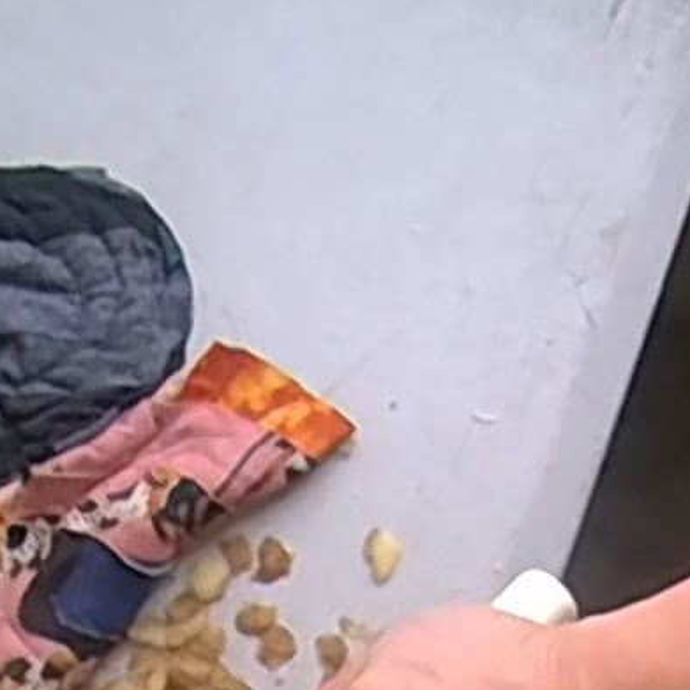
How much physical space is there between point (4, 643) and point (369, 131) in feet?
0.850

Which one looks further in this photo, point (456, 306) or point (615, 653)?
point (456, 306)

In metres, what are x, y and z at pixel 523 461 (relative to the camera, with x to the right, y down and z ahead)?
(0.071, 0.046, 0.548)

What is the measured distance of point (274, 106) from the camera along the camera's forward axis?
60.9 cm

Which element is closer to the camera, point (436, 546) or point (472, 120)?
point (436, 546)

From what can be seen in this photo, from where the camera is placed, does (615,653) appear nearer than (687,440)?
Yes

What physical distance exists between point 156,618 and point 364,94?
239 millimetres

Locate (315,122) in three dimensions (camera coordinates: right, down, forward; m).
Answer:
(-0.013, -0.095, 0.606)

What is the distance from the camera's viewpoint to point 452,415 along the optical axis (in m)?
0.559

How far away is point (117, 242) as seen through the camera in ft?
1.935

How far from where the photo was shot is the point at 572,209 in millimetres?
582

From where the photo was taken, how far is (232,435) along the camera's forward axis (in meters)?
0.555

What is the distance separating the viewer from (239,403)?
565 mm

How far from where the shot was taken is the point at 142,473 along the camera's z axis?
551 mm

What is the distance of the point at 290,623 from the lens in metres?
0.540

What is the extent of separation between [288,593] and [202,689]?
0.049 metres

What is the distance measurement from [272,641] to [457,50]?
26.5cm

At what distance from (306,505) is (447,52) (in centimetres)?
20.7

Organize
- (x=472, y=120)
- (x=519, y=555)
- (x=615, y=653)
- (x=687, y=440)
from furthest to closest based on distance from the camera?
(x=687, y=440)
(x=472, y=120)
(x=519, y=555)
(x=615, y=653)

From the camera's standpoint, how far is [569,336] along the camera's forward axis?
1.857 ft

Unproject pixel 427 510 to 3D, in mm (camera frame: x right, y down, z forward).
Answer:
(33, 66, 547)

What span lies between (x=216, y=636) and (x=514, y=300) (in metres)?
0.181

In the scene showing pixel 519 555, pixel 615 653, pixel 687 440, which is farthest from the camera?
pixel 687 440
